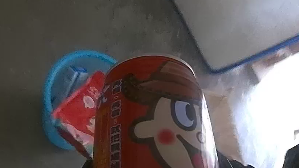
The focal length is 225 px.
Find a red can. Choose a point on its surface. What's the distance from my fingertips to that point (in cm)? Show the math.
Where the fingertips would meet: pixel (157, 166), depth ≈ 13.1 cm
Red can: pixel (156, 146), depth ≈ 9.2 cm
Forward = object depth - fingertip depth = 9.2 - 13.1 = -3.9 cm
Right of the fingertips ≈ 0.0 cm
Down from the fingertips ≈ -1.9 cm
Total distance = √(forward² + right² + down²) = √((-3.9)² + 0.0² + (-1.9)²) = 4.3 cm
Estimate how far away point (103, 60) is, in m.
0.56
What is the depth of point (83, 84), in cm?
50.4
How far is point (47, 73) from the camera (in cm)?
65.1
